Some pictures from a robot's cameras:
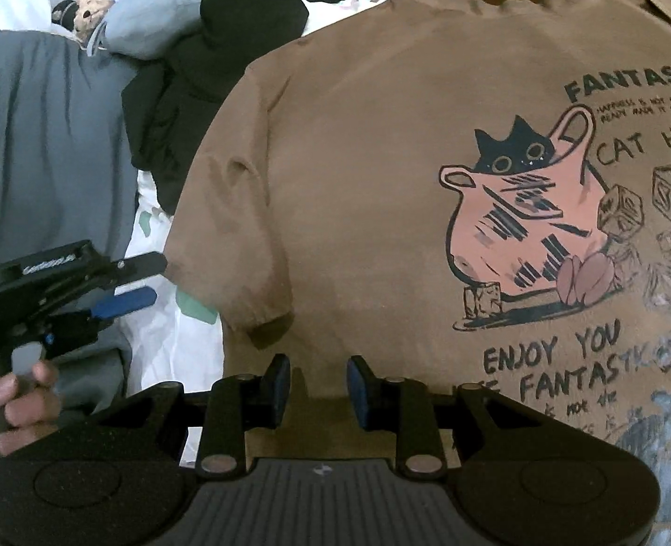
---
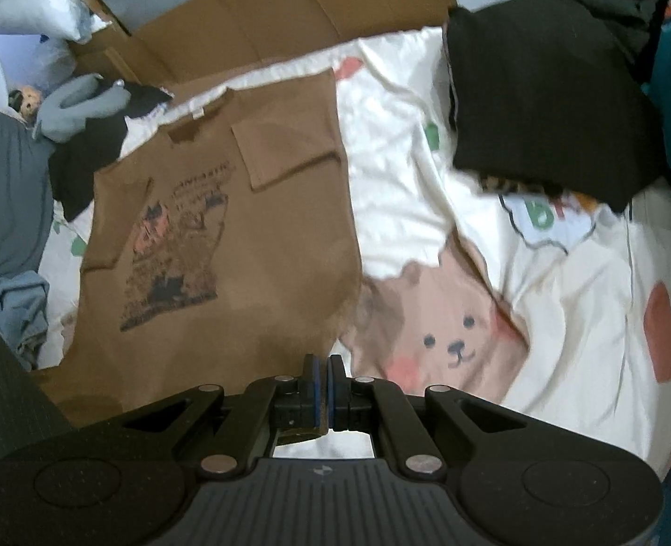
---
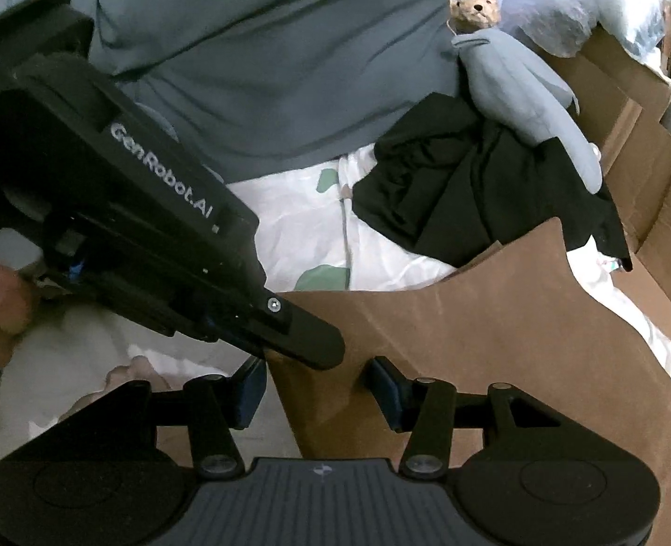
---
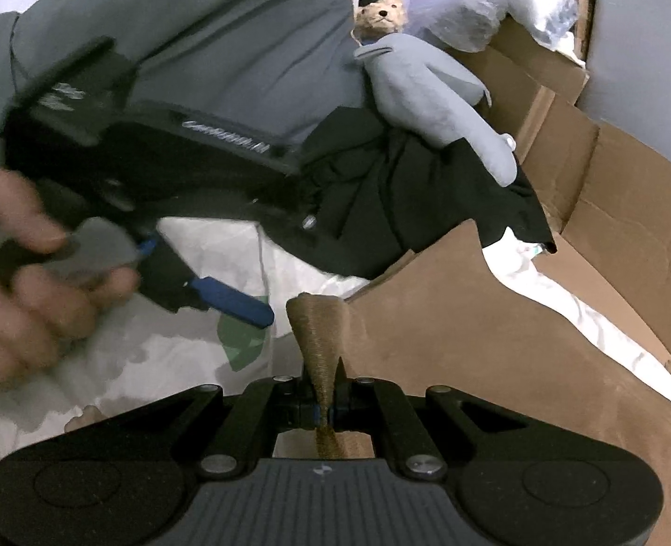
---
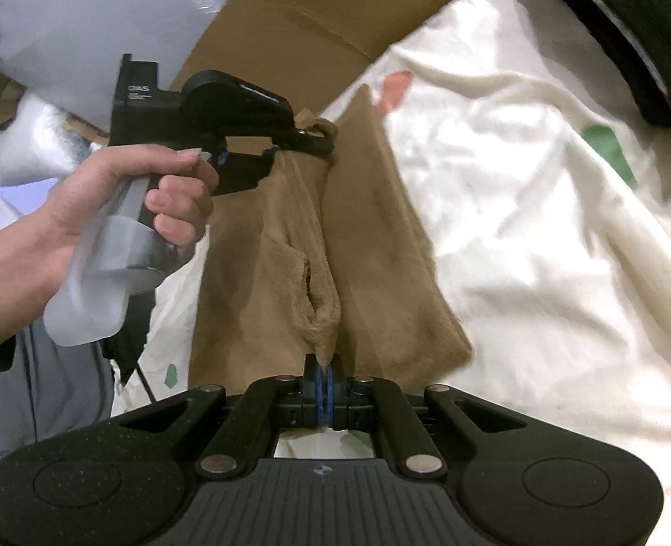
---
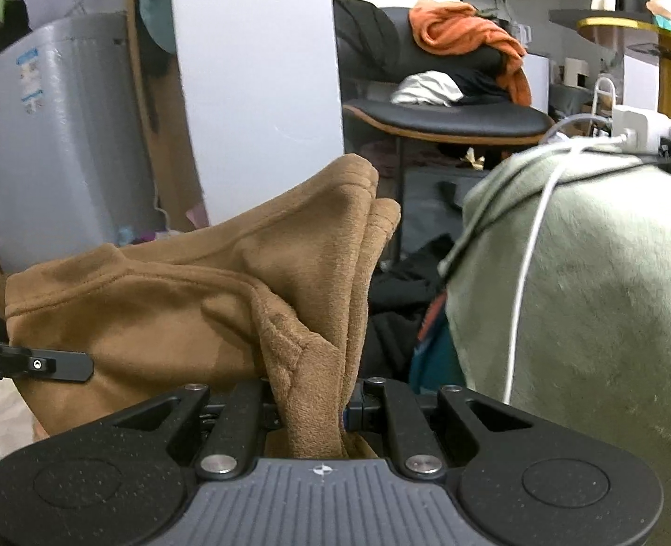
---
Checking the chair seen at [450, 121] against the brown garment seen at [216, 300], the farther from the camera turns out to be the chair.
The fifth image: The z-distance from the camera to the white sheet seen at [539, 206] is 19.7 centimetres.
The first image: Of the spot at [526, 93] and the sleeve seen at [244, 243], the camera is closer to the spot at [526, 93].
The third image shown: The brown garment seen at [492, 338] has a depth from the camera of 24.7 centimetres.
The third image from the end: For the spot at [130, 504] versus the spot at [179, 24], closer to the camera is the spot at [130, 504].
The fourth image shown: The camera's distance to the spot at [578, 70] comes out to 39.0 centimetres.
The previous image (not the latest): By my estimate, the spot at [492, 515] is 4.0 centimetres from the camera.
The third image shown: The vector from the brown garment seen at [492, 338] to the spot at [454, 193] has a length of 17.4 centimetres.
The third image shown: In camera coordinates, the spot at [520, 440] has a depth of 6.2 centimetres.
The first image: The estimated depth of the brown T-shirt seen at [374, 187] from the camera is 19.9 centimetres.
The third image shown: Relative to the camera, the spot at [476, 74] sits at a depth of 38.2 centimetres.
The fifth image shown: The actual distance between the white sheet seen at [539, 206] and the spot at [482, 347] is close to 10.0 centimetres.
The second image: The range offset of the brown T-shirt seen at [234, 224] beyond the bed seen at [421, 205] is 6.5 centimetres.
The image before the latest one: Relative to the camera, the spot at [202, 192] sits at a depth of 20.9 centimetres.
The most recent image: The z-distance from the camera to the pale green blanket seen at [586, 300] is 14.4 centimetres.
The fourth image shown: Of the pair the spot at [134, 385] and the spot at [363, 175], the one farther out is the spot at [363, 175].
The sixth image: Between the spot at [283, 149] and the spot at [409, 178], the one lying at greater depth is the spot at [409, 178].
